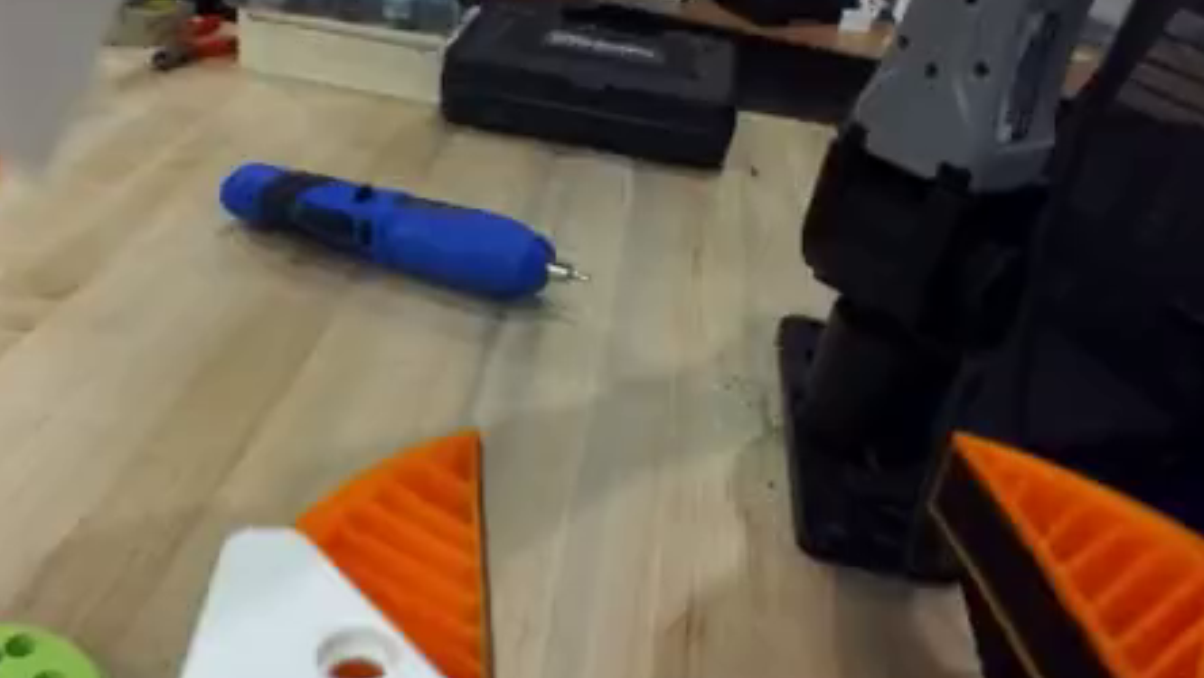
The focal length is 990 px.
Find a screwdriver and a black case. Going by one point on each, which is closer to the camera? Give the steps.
Screwdriver: pixel (397, 223), depth: about 56.2 cm
Black case: pixel (587, 66), depth: about 78.5 cm
Depths: 56.2 < 78.5
Closer: screwdriver
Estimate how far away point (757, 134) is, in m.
0.853
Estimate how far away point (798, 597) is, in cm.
40.3
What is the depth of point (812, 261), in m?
0.434
